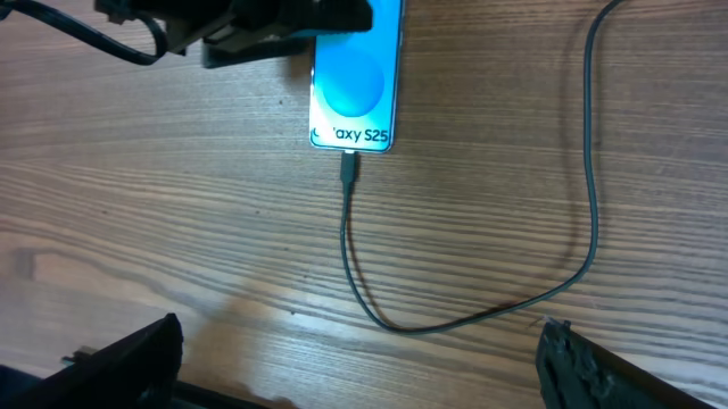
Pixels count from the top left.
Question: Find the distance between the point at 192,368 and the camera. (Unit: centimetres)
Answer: 40

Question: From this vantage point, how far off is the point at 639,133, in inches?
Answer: 9

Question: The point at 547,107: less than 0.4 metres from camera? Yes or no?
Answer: Yes.

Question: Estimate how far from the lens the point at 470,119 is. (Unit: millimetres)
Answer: 270

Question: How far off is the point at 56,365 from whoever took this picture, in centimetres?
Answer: 48

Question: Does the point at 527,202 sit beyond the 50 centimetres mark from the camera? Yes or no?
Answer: No.

